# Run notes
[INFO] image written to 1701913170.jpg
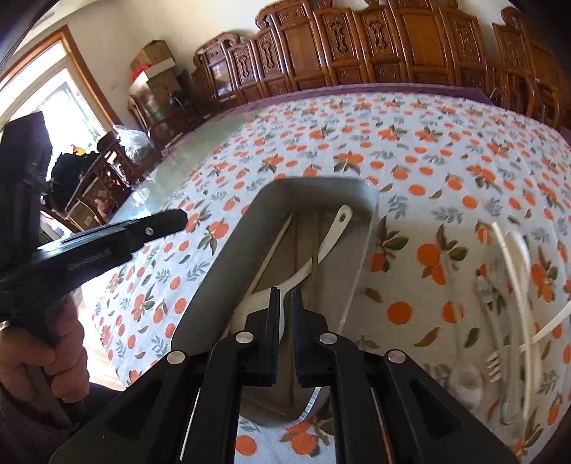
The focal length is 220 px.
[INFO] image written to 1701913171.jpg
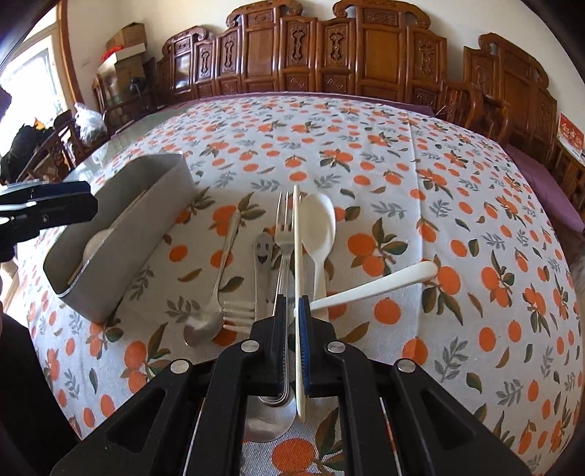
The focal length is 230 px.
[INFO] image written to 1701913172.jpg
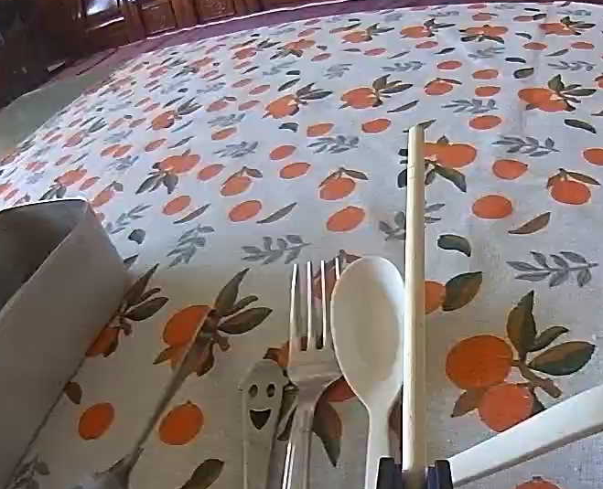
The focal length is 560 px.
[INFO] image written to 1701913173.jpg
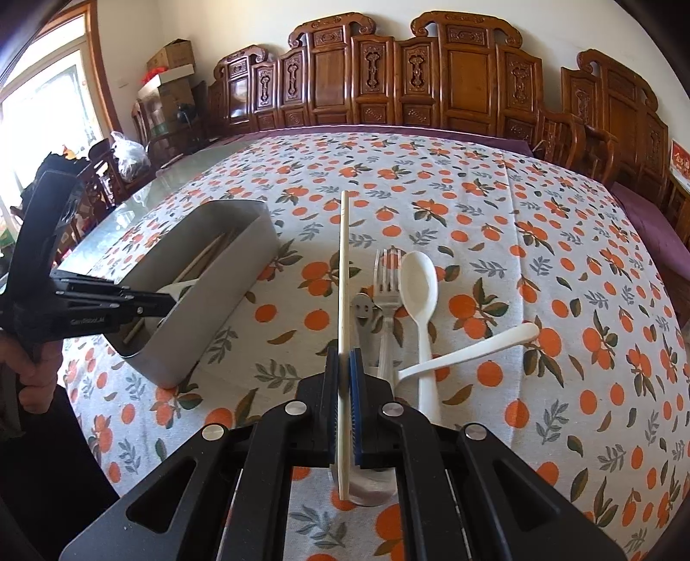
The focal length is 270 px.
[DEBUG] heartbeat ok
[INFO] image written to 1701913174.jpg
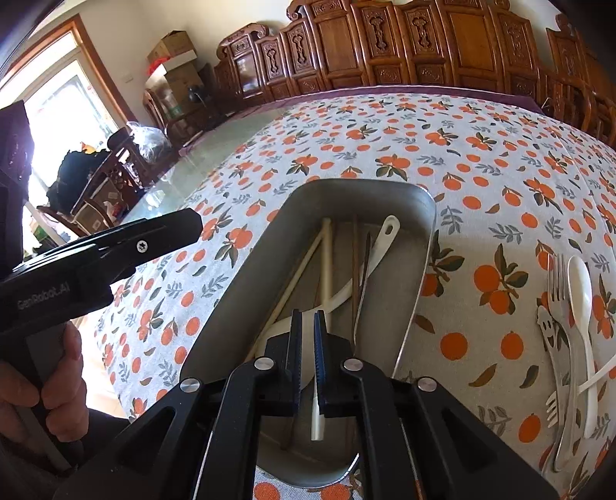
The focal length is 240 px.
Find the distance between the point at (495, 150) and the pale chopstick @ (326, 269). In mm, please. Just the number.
304
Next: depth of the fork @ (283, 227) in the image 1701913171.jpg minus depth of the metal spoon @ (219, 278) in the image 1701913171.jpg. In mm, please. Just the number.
31
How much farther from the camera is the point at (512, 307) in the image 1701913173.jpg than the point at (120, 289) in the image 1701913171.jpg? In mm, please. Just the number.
33
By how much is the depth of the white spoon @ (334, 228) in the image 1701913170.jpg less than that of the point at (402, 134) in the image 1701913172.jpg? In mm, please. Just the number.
140
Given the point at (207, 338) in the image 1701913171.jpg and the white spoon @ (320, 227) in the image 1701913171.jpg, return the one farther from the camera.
white spoon @ (320, 227) in the image 1701913171.jpg
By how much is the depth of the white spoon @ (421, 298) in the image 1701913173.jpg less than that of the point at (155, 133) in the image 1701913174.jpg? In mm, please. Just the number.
1143
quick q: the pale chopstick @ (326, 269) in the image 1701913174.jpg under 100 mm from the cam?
no
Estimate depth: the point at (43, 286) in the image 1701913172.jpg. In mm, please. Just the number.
253
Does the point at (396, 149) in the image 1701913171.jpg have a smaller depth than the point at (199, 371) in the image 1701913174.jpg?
no
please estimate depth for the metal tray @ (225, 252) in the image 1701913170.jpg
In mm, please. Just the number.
194
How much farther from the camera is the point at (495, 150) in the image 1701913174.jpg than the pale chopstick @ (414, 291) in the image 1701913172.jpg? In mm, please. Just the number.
80
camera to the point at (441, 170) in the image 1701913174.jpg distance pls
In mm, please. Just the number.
240
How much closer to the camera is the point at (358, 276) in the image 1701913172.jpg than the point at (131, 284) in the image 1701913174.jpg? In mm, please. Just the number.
97
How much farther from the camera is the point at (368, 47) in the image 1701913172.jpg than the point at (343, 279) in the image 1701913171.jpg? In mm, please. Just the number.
364
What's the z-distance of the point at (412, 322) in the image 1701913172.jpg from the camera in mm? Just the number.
146
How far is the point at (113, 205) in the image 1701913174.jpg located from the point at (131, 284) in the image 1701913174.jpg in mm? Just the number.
1173
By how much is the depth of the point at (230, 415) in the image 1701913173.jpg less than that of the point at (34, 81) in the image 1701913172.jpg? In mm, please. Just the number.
1583
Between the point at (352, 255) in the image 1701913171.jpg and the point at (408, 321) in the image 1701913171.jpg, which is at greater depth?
point at (352, 255) in the image 1701913171.jpg
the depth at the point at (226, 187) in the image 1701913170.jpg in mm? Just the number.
378
